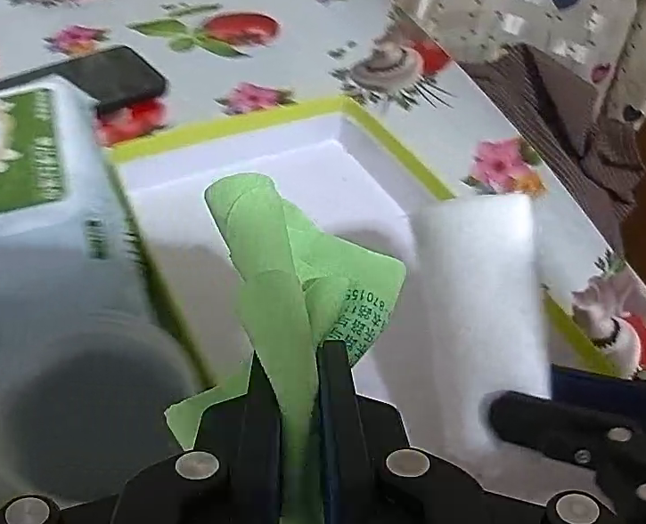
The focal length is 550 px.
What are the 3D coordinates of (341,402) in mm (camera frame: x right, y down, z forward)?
(4, 26, 98)

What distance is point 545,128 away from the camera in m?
0.625

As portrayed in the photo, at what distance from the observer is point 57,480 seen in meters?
0.137

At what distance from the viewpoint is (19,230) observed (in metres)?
0.185

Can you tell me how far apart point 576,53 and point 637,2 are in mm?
138

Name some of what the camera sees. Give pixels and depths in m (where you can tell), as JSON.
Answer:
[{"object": "grey-lidded jar", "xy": [84, 412], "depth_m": 0.155}, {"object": "crumpled green cloth", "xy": [287, 262]}, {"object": "black phone", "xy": [110, 79], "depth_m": 0.350}]

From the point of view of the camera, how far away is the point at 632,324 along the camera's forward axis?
0.280m

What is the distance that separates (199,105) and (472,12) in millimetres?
525

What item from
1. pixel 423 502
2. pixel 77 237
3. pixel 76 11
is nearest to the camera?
pixel 423 502

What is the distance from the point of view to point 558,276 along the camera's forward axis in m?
0.301

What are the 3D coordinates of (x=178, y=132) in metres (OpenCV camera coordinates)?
(-0.078, -0.070, 0.286)

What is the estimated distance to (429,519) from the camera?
0.229ft

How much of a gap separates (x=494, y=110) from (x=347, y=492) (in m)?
0.326

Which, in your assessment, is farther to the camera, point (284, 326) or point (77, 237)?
point (77, 237)

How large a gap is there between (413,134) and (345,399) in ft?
0.979

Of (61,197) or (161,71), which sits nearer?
(61,197)

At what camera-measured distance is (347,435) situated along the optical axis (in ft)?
0.295

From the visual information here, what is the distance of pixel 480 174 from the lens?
0.345 meters
